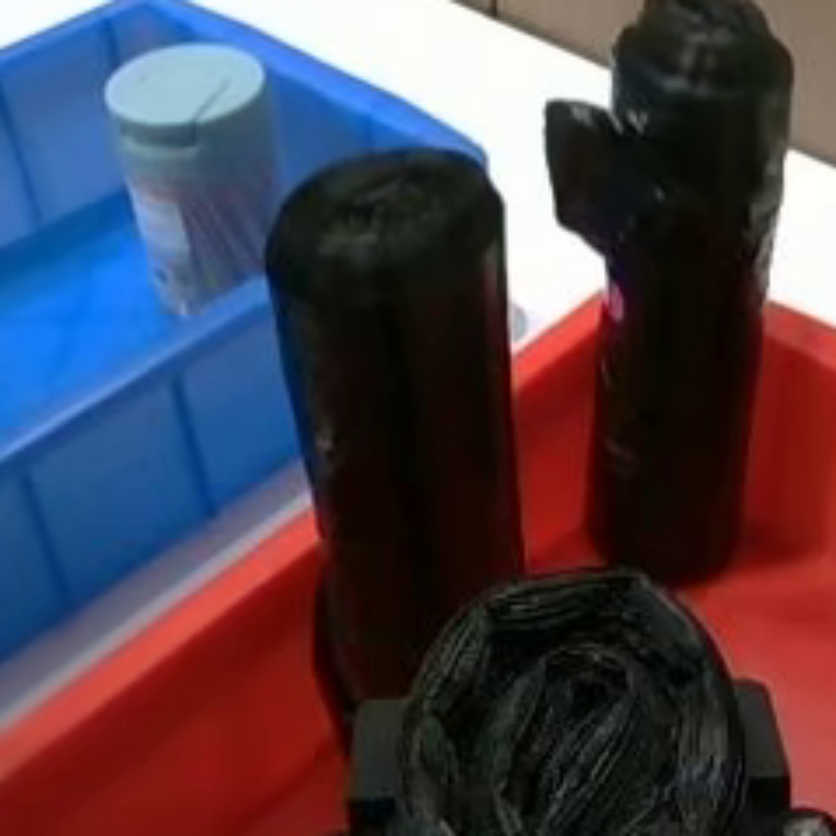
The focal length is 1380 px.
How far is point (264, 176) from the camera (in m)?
0.436
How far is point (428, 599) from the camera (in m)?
0.273
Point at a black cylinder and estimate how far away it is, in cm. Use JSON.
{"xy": [386, 271], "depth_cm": 22.8}
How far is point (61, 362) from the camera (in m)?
0.451
